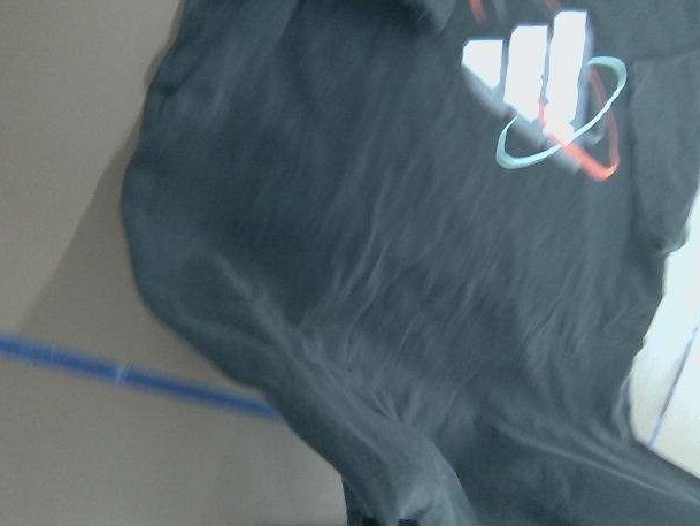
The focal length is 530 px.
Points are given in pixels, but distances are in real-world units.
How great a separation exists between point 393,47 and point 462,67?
6.2 centimetres

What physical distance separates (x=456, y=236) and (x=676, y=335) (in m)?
0.396

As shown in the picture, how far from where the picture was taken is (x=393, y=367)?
0.406m

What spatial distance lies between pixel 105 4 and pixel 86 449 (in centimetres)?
23.9

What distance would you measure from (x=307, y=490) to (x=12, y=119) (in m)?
0.299

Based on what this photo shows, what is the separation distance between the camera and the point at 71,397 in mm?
293

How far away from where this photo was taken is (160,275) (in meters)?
0.299

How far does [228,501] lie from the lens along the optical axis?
35.6 centimetres

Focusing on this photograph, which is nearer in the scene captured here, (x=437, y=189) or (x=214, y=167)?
(x=214, y=167)

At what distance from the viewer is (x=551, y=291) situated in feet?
1.588

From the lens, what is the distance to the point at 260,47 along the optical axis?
1.020 feet

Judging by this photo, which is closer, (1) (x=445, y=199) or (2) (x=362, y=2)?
(2) (x=362, y=2)

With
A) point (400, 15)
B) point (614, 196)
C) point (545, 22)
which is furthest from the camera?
point (614, 196)

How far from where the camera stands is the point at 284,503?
0.380 m

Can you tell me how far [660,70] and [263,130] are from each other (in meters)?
0.416

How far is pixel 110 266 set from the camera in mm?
291

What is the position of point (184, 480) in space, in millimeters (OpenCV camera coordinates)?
(-104, 136, 336)

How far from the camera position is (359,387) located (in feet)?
1.266

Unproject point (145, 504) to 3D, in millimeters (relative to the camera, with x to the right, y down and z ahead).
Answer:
(-124, 147, 326)

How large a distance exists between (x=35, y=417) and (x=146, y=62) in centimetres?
19.7

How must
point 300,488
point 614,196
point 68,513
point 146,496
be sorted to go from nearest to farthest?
point 68,513, point 146,496, point 300,488, point 614,196

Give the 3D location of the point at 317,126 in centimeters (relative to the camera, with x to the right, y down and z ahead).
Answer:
(-2.0, -8.6, 33.6)

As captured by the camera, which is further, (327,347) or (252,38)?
(327,347)
